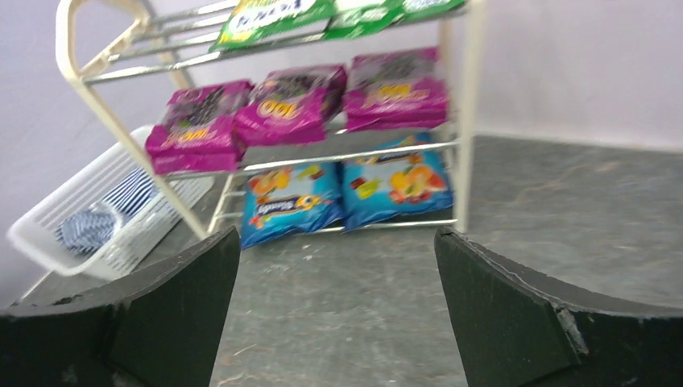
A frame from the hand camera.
From the tips of the fingers, how far is it to the magenta grape candy bag at column 192, row 135, in centimeters? Around 40.7 centimetres to the magenta grape candy bag at column 192, row 135.
How far ahead of your fingertips is the green bag at column 262, row 18, counting only the way the gripper faces, in centimeters? About 27.6 centimetres along the axis.
Tell me the sideways offset of the green bag at column 262, row 18 relative to the end effector. [centimeters] Roughly 7.7 centimetres left.
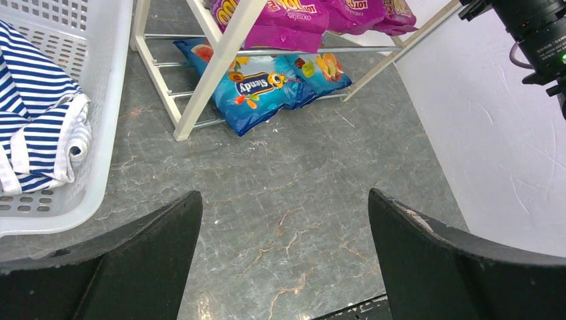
From the tips of the fingers, how far is it to the magenta bag at column 290, row 27, in centimeters? Around 24.9 centimetres to the magenta bag at column 290, row 27.
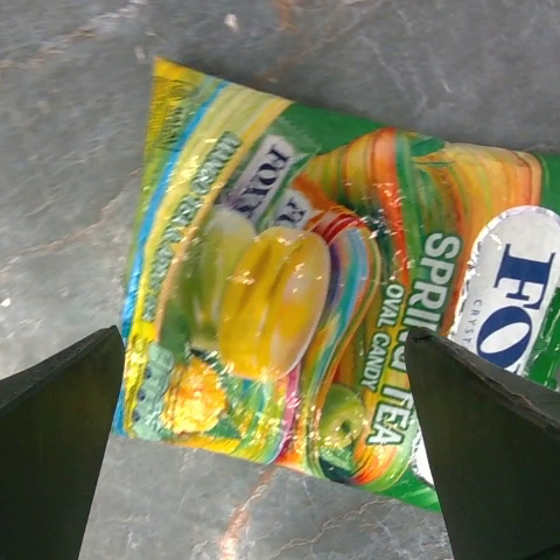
From the tips of the fingers, how far is it to the bag at column 337, row 230, in centimeters? Around 4.0 centimetres to the bag at column 337, row 230.
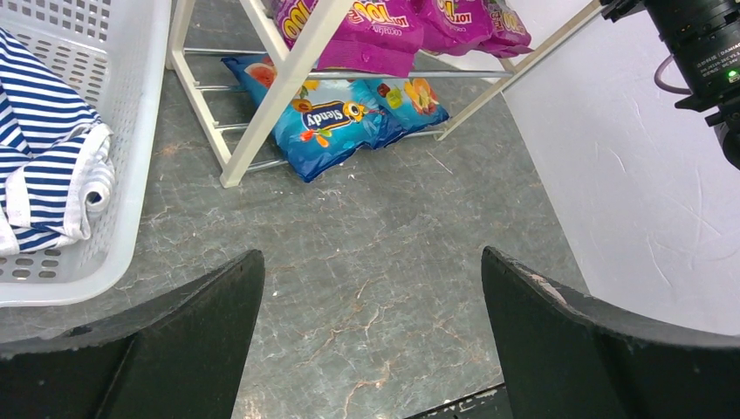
From the tips of the fingers, how far is it to the magenta bag at column 458, row 25, in centimeters? Around 37.3 centimetres to the magenta bag at column 458, row 25.
